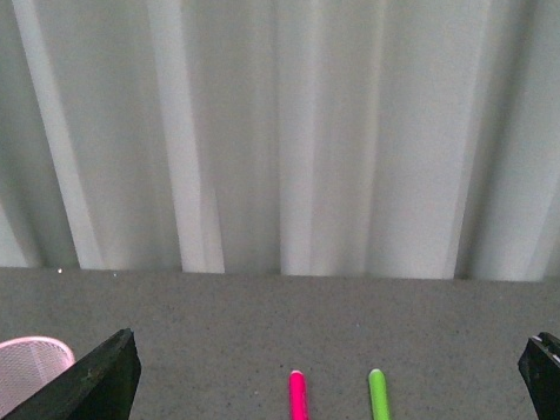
1. In the camera image, which way should you move to go from the pink pen at (299,402) toward the cup at (8,371), right or left?
left
2. To make the green marker at (377,382) bump the cup at (8,371) by a sideways shove, should the shove go rightward or leftward, as the camera sees it?
leftward
